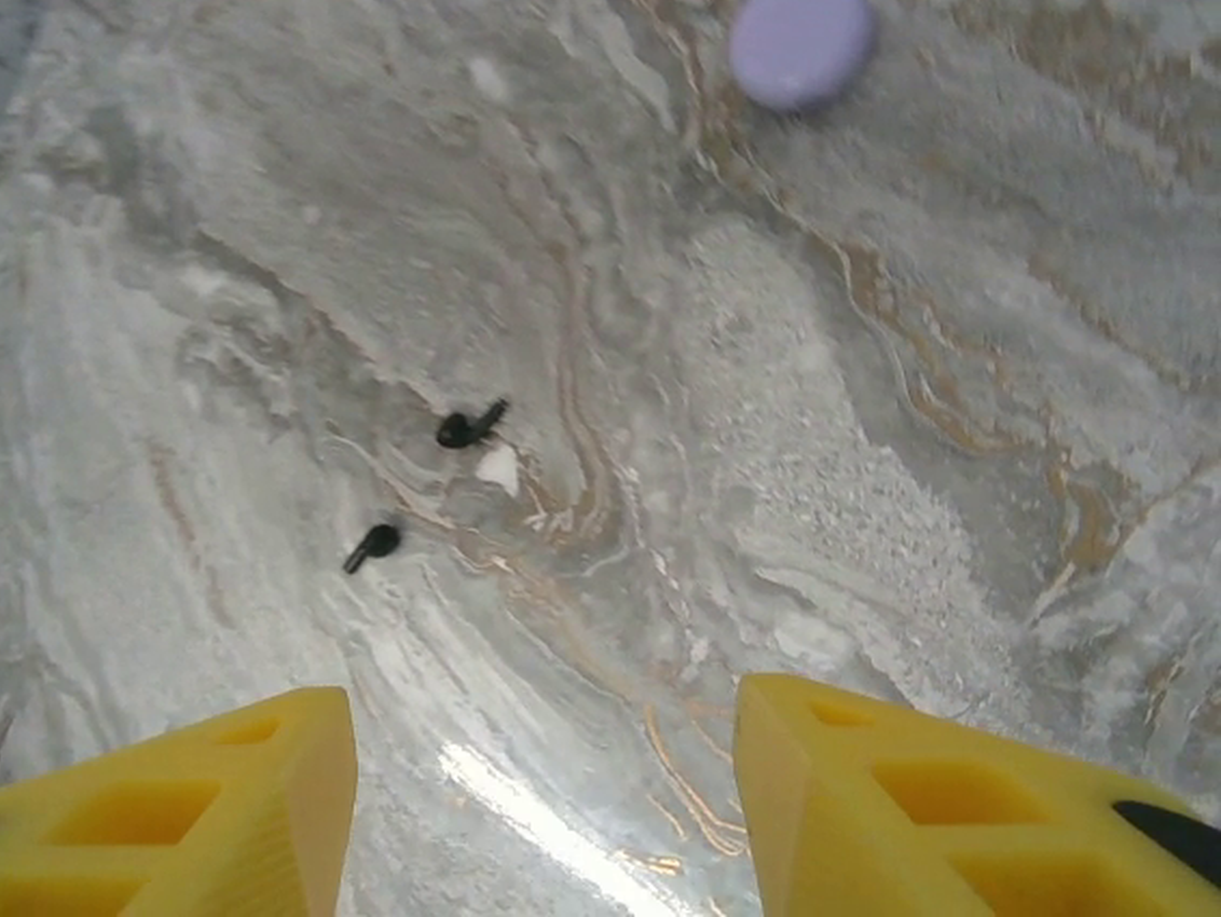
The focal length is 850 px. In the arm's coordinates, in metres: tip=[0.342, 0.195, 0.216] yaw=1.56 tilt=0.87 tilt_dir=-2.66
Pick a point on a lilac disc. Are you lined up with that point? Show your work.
Lilac disc: at (801, 39)
Going straight down, the gripper lands at: (854, 669)
Error right in the image ≈ 0.010 m (measured in the arm's xy plane; from this camera angle, the point appears left of the landing spot)
Error up in the image ≈ 0.207 m
Image right, in the arm's axes = (cos(yaw), sin(yaw)) = (cos(1.56), sin(1.56)) = (0.011, 1.000)
Image up, in the arm's axes = (-sin(yaw), cos(yaw)) = (-1.000, 0.011)
Move = error right * image right + error up * image up = 0.010 * (0.011, 1.000) + 0.207 * (-1.000, 0.011) = (-0.207, 0.012) m
Goal = tip + move = (0.342, 0.195) + (-0.207, 0.012) = (0.135, 0.207) m
Length of the move = sqrt((-0.207)^2 + 0.012^2) = 0.207 m
Lined up (within 0.02 m)? 0.207 >= 0.02, so no
